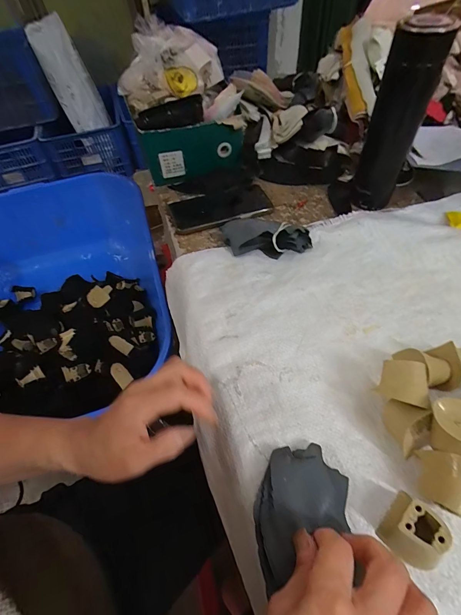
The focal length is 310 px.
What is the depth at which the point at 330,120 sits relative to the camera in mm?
563

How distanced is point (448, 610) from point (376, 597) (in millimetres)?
99

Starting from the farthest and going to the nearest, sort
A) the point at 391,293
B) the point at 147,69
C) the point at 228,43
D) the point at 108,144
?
1. the point at 108,144
2. the point at 228,43
3. the point at 147,69
4. the point at 391,293

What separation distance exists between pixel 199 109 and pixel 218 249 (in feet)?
0.907

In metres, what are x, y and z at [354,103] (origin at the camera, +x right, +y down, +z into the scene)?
(0.218, -0.360, 0.540)

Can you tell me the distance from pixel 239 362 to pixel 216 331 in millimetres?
51

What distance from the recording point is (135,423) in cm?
24.0

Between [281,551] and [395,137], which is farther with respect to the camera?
[395,137]

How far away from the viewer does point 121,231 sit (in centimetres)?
80.3

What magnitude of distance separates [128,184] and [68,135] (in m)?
1.177

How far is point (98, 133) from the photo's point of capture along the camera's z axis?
1.606m

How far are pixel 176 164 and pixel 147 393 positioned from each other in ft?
1.454

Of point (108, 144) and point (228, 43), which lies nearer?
point (228, 43)

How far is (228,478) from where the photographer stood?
30.8cm

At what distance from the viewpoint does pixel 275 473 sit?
0.267 m

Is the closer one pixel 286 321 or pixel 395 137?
pixel 286 321

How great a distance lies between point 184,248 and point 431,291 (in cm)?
34.9

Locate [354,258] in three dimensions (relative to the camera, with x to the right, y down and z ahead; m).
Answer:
(0.178, -0.070, 0.438)

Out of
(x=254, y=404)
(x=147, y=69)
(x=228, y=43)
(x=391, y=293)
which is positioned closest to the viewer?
(x=254, y=404)

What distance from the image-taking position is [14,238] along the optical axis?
2.493 ft

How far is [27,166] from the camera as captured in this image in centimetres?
155.5

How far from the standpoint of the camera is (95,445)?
0.808ft

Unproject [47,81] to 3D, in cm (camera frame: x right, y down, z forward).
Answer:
(-89.1, -109.6, 148.8)
